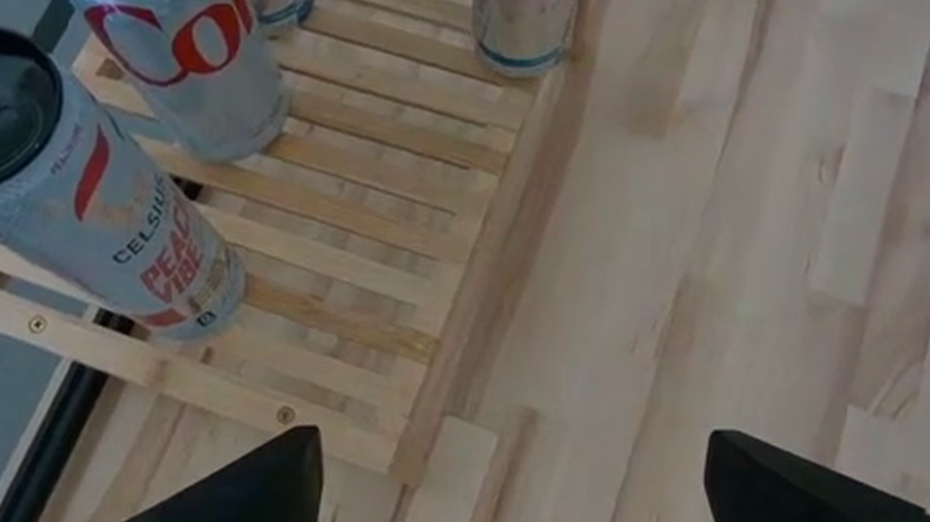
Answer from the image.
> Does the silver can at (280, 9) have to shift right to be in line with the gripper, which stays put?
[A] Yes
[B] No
[A] Yes
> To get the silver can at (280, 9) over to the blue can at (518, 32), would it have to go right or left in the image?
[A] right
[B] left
[A] right
